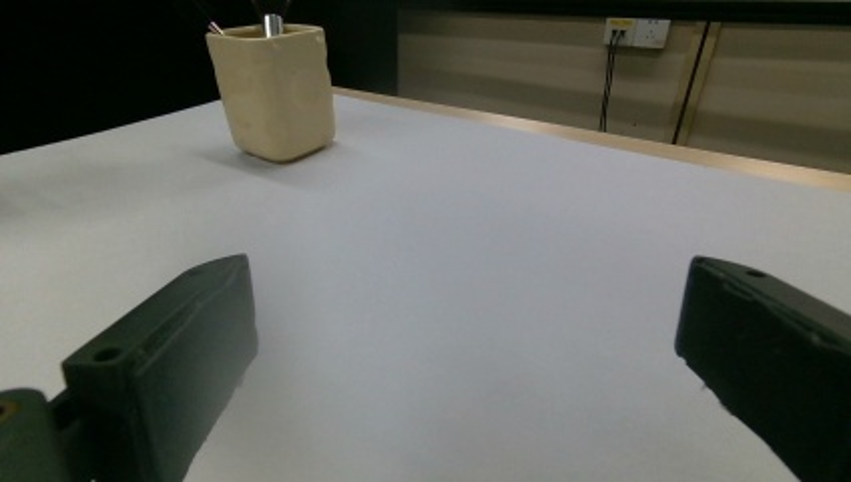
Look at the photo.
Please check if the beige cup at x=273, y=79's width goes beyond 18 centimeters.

nope

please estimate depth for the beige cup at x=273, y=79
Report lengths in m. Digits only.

0.361

